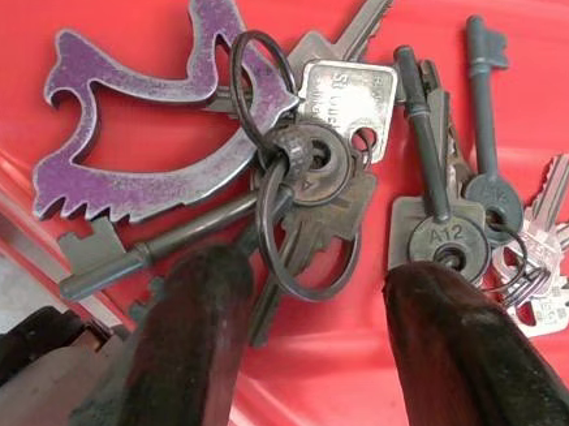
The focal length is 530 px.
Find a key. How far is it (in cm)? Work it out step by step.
Pixel: (490, 190)
Edges: (475, 16), (498, 244)
Size in pixels = sqrt((498 - 475)^2 + (244 - 16)^2) = 229 px
True size: about 6.0 cm
Distance = focal length * true size / size in pixels = 530 * 6.0 / 229 = 13.9 cm
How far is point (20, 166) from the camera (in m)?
0.107
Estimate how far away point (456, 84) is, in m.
0.139
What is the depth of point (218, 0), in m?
0.114
